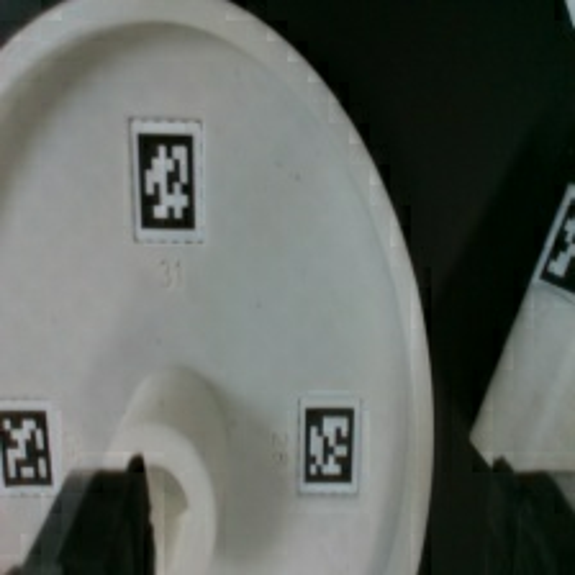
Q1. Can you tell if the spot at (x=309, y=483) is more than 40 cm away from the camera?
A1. Nope.

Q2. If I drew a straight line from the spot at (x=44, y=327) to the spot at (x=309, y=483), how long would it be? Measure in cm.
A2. About 11 cm.

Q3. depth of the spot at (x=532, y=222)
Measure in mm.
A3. About 157 mm.

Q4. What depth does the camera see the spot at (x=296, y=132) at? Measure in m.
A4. About 0.14 m.

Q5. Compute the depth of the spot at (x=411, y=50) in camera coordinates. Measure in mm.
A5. About 145 mm.

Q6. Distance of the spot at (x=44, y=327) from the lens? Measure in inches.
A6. About 6 in.

